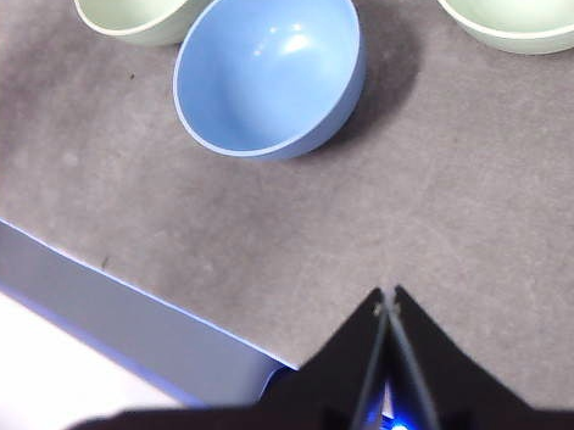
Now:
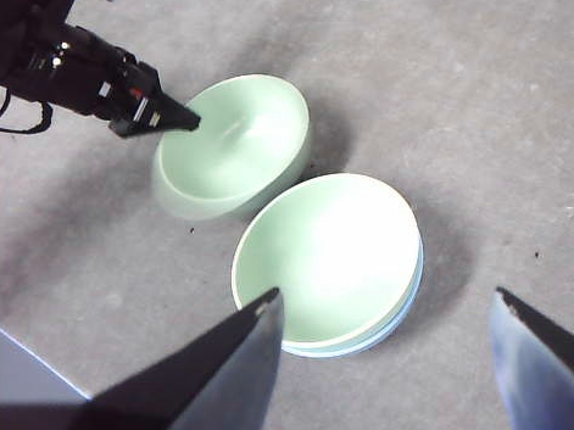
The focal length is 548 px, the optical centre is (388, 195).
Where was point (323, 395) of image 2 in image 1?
[279, 211]
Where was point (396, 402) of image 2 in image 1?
[352, 205]
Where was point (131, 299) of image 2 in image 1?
[85, 155]
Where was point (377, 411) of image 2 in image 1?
[333, 216]
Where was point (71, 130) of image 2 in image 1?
[6, 4]
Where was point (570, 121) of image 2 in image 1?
out of view
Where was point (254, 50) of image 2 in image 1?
out of view
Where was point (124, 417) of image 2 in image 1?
on the gripper
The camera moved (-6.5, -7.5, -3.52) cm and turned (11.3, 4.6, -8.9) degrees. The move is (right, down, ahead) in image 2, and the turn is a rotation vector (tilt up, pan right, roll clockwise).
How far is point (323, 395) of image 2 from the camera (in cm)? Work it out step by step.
Match in image 1: (279, 211)
Lens distortion: small
With the camera's turn undone = (279, 211) rotated by (-11.3, -4.6, 8.9) degrees = (220, 301)
Disparity in x = 220 - 323 = -103 px
Pixels from centre = 220 - 388 = -168 px
Depth = (focal length × move right - pixels from centre × move ahead) / disparity = (548 × (-6.5) - (-168) × (-3.52)) / (-103) = (-3562 - 591.36) / (-103) = -4153.36 / (-103) = 40.3 cm
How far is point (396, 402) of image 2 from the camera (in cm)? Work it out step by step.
Match in image 1: (352, 205)
Lens distortion: small
With the camera's turn undone = (352, 205) rotated by (-11.3, -4.6, 8.9) degrees = (296, 306)
Disparity in x = 296 - 396 = -100 px
Pixels from centre = 296 - 388 = -92 px
Depth = (focal length × move right - pixels from centre × move ahead) / disparity = (548 × (-6.5) - (-92) × (-3.52)) / (-100) = (-3562 - 323.84) / (-100) = -3885.84 / (-100) = 38.9 cm
